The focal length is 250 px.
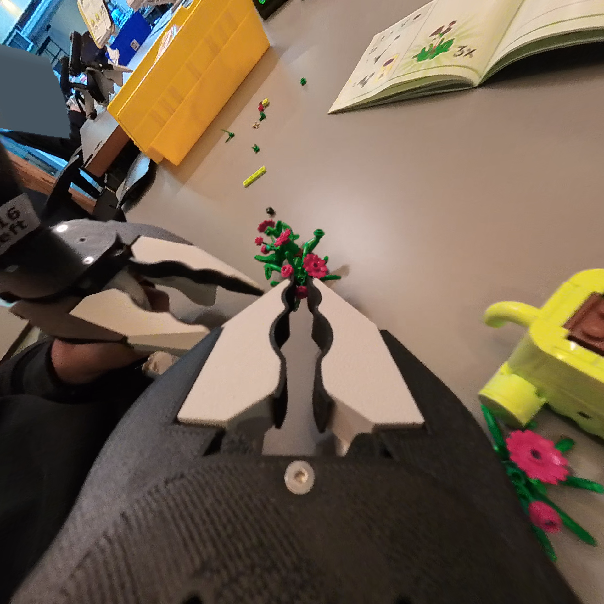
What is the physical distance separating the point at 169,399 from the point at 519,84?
25.6 centimetres

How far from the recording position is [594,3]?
132 millimetres

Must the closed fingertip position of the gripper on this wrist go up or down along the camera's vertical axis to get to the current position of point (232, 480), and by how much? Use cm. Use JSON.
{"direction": "down", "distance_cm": 4.9}

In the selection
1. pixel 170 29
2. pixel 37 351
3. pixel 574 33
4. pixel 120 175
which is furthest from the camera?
pixel 120 175

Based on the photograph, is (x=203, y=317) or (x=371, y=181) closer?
(x=371, y=181)

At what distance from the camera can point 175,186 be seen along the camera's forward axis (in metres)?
0.427

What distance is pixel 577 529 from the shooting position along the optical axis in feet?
0.270

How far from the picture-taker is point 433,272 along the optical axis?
0.477 feet

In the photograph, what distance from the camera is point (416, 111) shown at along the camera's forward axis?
0.200 metres

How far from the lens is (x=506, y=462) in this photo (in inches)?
3.73

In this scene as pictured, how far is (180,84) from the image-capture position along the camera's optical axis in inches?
15.52

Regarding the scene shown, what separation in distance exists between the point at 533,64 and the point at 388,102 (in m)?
0.095

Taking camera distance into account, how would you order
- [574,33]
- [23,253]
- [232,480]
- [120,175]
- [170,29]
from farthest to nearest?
[120,175]
[170,29]
[23,253]
[574,33]
[232,480]

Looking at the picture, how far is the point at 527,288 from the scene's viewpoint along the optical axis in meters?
0.119

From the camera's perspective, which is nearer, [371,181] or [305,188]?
[371,181]

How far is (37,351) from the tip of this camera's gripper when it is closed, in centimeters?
26.6

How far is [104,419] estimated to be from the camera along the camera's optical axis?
22.1 cm

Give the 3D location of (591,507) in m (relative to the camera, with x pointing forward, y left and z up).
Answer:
(0.086, -0.099, -0.070)

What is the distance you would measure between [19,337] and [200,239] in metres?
3.852

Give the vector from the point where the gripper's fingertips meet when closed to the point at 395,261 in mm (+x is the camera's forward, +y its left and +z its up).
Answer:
(8, -59, 11)

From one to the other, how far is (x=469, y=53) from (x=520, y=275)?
171 millimetres

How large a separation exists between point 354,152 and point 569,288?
19.3 centimetres

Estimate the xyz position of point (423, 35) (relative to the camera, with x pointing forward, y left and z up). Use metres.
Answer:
(0.209, -0.100, 0.221)

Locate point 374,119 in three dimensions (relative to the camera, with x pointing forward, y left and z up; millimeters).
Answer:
(222, -64, 160)

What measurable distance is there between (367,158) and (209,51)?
38.1 centimetres

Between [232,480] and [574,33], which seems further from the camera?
[574,33]

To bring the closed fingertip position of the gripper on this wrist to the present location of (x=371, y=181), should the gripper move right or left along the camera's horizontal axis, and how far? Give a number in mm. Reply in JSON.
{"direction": "right", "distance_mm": 54}
